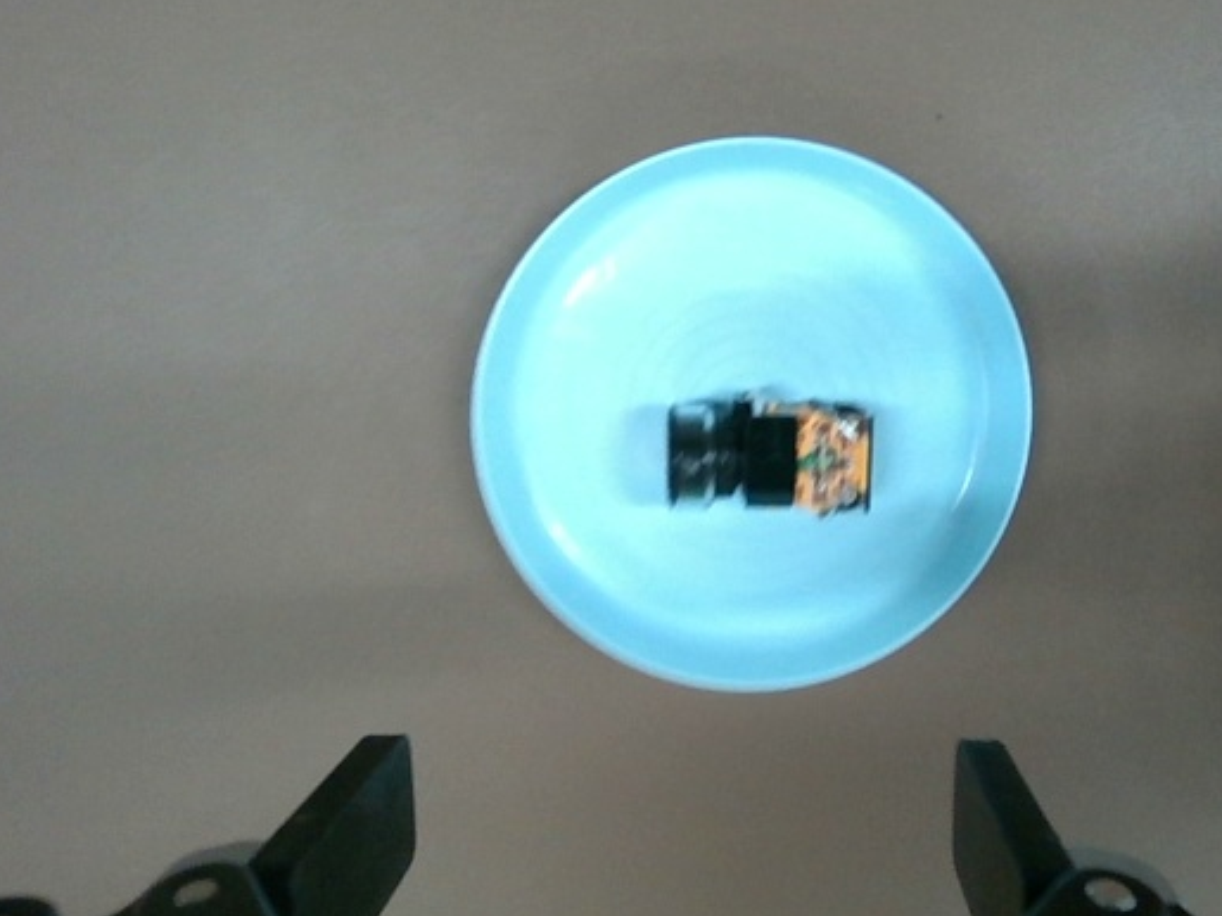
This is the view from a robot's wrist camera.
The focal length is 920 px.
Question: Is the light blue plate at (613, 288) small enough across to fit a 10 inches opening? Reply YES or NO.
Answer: YES.

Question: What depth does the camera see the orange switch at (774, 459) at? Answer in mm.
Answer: Approx. 296 millimeters.

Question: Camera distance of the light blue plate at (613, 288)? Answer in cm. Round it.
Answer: Approx. 31 centimeters.

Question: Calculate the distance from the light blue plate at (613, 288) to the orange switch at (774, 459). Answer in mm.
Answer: Approx. 81 millimeters.

